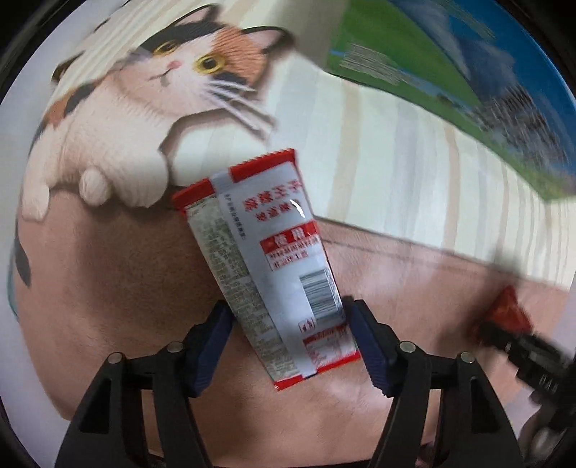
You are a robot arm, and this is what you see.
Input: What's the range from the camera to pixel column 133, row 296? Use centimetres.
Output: 10.2 centimetres
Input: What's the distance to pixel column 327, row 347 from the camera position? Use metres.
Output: 0.111 metres
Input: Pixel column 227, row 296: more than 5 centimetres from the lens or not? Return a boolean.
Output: true
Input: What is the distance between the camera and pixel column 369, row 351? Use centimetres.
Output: 7.8 centimetres
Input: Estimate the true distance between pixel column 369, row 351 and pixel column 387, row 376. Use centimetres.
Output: 1.9 centimetres
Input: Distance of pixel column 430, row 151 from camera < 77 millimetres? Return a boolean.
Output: false
